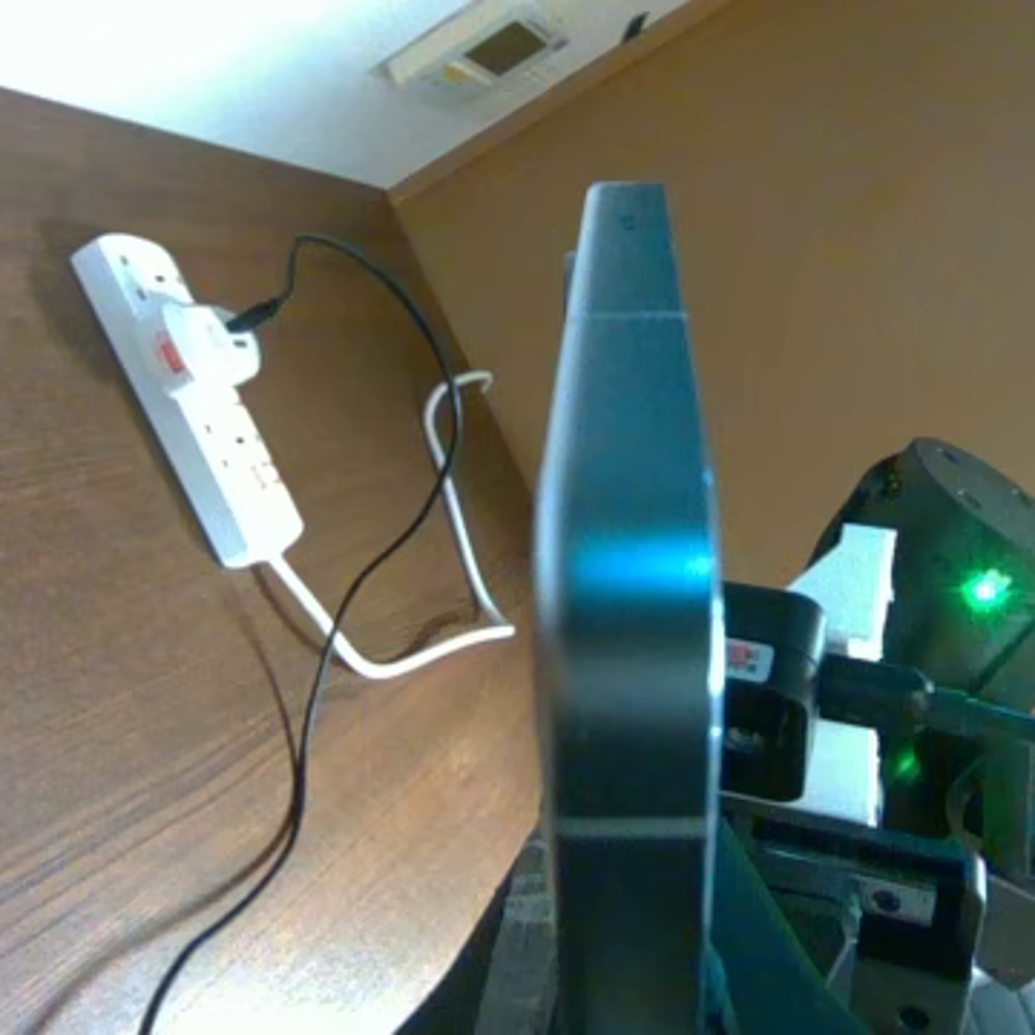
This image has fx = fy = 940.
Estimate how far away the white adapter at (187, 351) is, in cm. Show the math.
Physical size ≈ 20.6 cm
Edge pixels: (130, 235), (285, 547)
Size in pixels = √((285 − 130)² + (547 − 235)²) = 348 px
Distance = focal length × physical size / size in pixels = 940 × 20.6 / 348 = 55.6 cm
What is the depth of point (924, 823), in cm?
27.6
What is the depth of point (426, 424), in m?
0.849
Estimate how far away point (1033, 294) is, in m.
0.828
